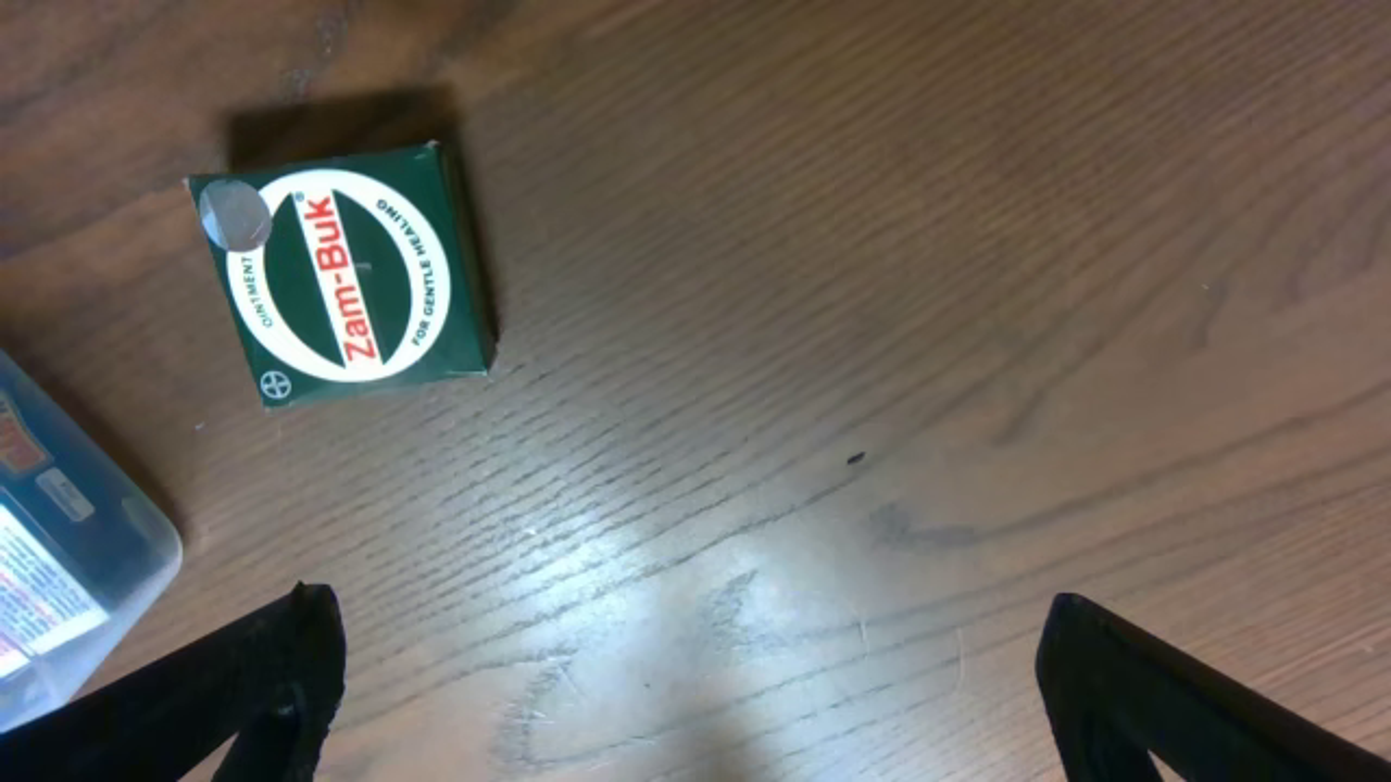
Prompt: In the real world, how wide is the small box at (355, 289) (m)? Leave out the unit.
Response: 0.063

